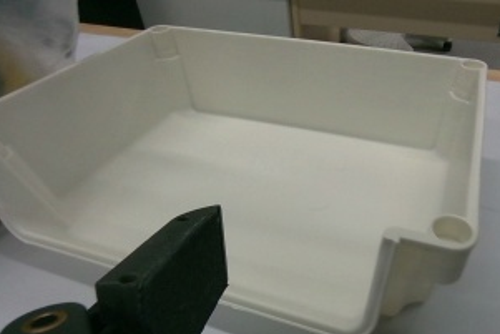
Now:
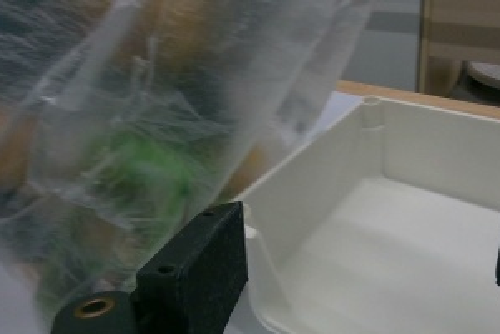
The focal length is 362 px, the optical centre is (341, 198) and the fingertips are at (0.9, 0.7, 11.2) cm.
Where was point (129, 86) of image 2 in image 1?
out of view
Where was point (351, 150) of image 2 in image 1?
[145, 80]
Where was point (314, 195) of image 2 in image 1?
[99, 122]
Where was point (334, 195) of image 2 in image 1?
[132, 126]
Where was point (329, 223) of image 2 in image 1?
[128, 153]
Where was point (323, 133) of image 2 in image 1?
[96, 56]
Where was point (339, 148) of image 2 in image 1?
[126, 76]
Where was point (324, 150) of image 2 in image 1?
[102, 75]
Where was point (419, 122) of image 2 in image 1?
[212, 48]
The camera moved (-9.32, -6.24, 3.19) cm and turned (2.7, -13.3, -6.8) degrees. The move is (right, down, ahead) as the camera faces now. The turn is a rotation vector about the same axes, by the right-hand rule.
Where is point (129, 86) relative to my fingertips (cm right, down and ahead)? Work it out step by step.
Match in image 1: out of view, so can't triangulate
Estimated depth: about 18.1 cm
Right of the camera = (x - centre x) * depth / focal length = (129 - 341) * 18.1 / 362 = -10.6 cm
Down from the camera = (y - centre y) * depth / focal length = (86 - 198) * 18.1 / 362 = -5.6 cm
Offset = (right, down, depth) - fingertips = (-10.6, -5.6, 18.1) - (0.9, 0.7, 11.2) = (-11.5, -6.3, 6.9) cm
Would closing now pinch that exact spot? no
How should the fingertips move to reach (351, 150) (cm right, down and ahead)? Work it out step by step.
Match in image 1: (145, 80)
Lens distortion: small
With the camera's turn undone = (145, 80) rotated by (-2.7, 13.3, 6.8) degrees = (257, 92)
Shift in x = 257 - 351 = -94 px
Pixels from centre = 257 - 341 = -84 px
Depth = (focal length * move right - pixels from centre * move ahead) / shift = (362 * (-9.32) - (-84) * 3.19) / (-94) = (-3373.84 - (-267.96)) / (-94) = -3105.88 / (-94) = 33.0 cm
Right of the camera = (x - centre x) * depth / focal length = (351 - 341) * 33.0 / 362 = 0.9 cm
Down from the camera = (y - centre y) * depth / focal length = (150 - 198) * 33.0 / 362 = -4.4 cm
Offset = (right, down, depth) - fingertips = (0.9, -4.4, 33.0) - (0.9, 0.7, 11.2) = (0.0, -5.1, 21.8) cm
Would closing now pinch that exact spot? no
